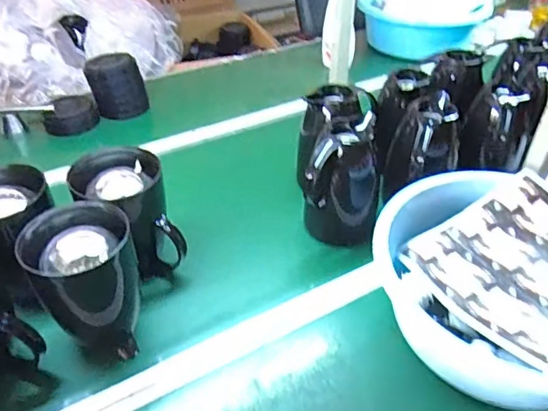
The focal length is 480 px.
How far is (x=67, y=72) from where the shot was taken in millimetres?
1698

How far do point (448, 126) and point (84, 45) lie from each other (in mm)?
1447

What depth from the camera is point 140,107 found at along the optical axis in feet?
3.972

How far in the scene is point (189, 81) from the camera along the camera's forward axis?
136.7 cm

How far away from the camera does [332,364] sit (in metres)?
0.660

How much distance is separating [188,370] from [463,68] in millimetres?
808

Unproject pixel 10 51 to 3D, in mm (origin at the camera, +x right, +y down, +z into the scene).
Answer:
(-942, -552, 1743)

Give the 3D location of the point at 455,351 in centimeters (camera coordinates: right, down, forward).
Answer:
(22.8, 18.4, 60.6)

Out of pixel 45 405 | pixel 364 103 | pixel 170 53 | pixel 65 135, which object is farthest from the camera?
pixel 170 53

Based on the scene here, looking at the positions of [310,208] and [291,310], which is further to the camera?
[310,208]

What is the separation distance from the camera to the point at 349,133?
77.7 centimetres

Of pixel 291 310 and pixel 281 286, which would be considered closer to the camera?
pixel 291 310

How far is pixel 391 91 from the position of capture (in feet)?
3.045

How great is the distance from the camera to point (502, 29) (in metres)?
1.609

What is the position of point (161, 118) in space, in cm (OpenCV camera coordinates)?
(-30.8, -23.8, 133.1)

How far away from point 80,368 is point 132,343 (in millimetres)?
73

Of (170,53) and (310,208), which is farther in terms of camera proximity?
(170,53)

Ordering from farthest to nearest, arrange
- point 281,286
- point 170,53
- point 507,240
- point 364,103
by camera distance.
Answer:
point 170,53
point 364,103
point 281,286
point 507,240

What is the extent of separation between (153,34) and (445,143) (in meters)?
1.205

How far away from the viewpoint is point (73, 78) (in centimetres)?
169.0

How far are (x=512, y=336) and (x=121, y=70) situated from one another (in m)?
0.979

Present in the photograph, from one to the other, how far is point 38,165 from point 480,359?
3.476 ft

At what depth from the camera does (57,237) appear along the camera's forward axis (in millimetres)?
612
